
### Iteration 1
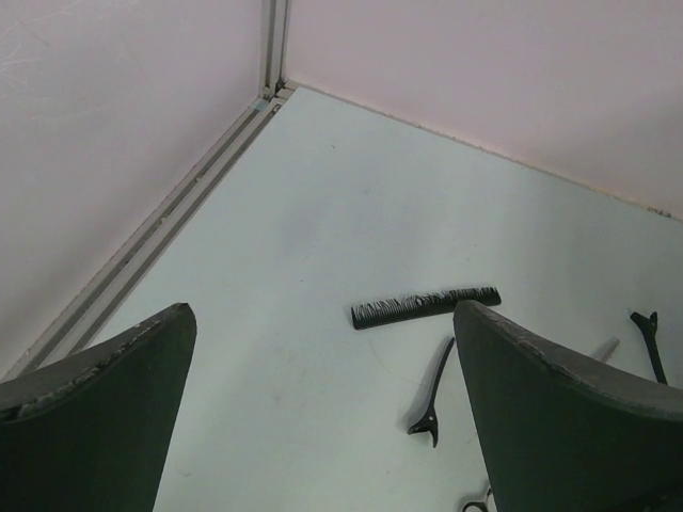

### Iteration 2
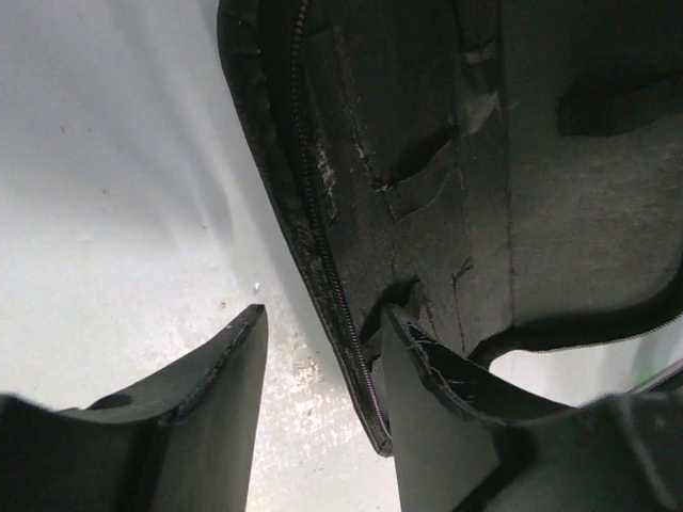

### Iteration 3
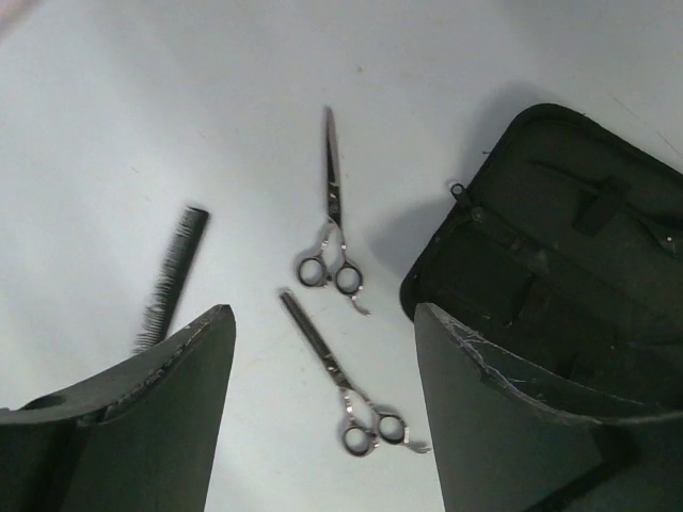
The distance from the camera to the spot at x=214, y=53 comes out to 395 mm.
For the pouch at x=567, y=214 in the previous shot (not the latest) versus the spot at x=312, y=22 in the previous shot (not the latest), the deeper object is the pouch at x=567, y=214 in the previous shot (not the latest).
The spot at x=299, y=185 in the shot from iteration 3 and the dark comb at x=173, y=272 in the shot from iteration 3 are 134 mm apart.
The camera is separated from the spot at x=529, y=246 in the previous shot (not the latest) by 220 mm.
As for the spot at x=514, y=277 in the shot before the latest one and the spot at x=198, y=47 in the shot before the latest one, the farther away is the spot at x=514, y=277 in the shot before the latest one.
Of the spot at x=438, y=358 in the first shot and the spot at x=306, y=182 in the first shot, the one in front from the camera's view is the spot at x=438, y=358 in the first shot.
